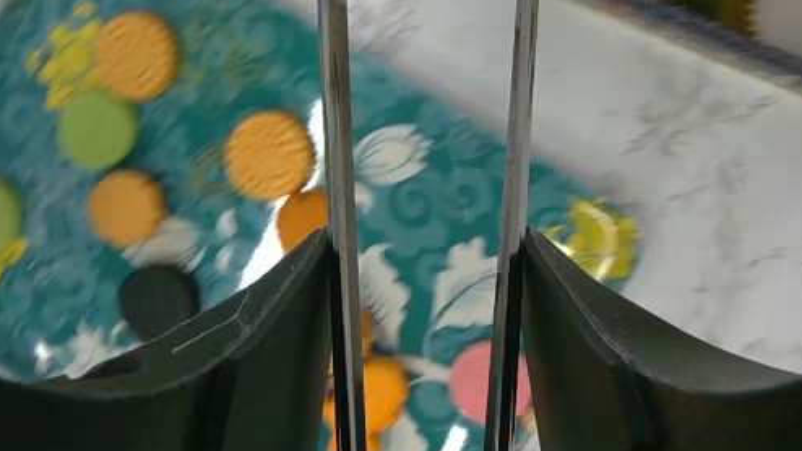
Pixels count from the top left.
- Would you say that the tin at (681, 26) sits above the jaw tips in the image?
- Yes.
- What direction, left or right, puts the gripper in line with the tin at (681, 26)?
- Hmm, right.
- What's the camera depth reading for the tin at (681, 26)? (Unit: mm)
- The depth is 291 millimeters.
